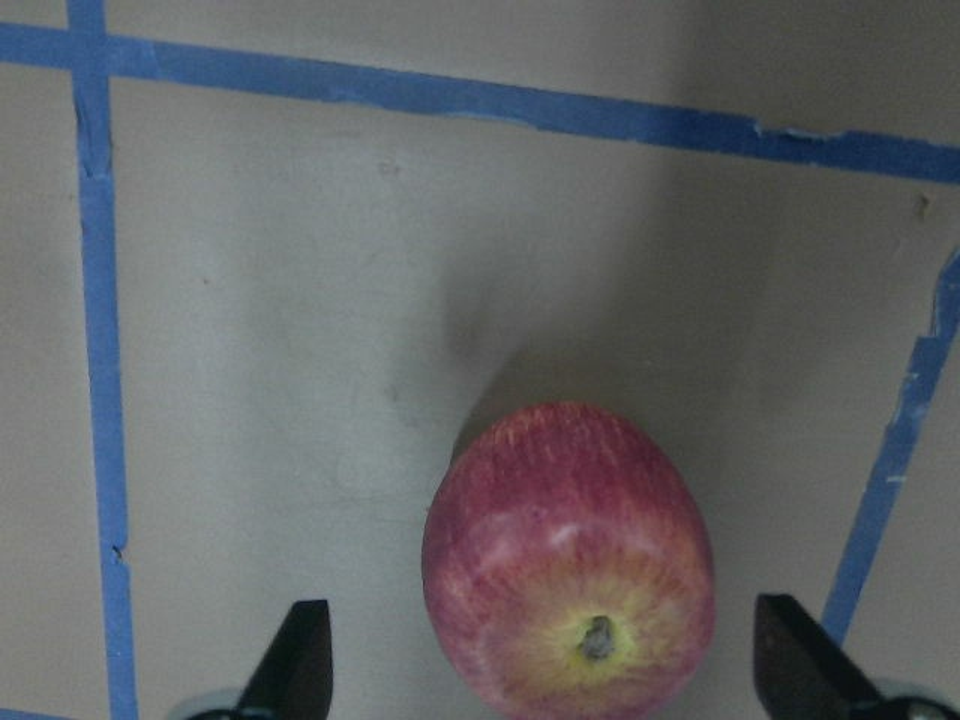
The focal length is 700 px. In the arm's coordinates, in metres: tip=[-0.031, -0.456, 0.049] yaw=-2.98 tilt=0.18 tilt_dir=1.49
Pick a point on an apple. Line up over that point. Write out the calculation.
Apple: at (569, 558)
Where the gripper would land: (538, 612)
Error right in the picture ≈ 0.007 m
Error up in the picture ≈ 0.016 m
Picture right, in the arm's axes = (cos(yaw), sin(yaw)) = (cos(-2.98), sin(-2.98)) = (-0.987, -0.161)
Picture up, in the arm's axes = (-sin(yaw), cos(yaw)) = (0.161, -0.987)
Move = error right × picture right + error up × picture up = 0.007 × (-0.987, -0.161) + 0.016 × (0.161, -0.987) = (-0.004, -0.017) m
Target = tip + move = (-0.031, -0.456) + (-0.004, -0.017) = (-0.035, -0.473) m
Length of the move = √((-0.004)² + (-0.017)²) = 0.017 m
Lined up already (within 0.02 m)? 0.017 < 0.02, so yes
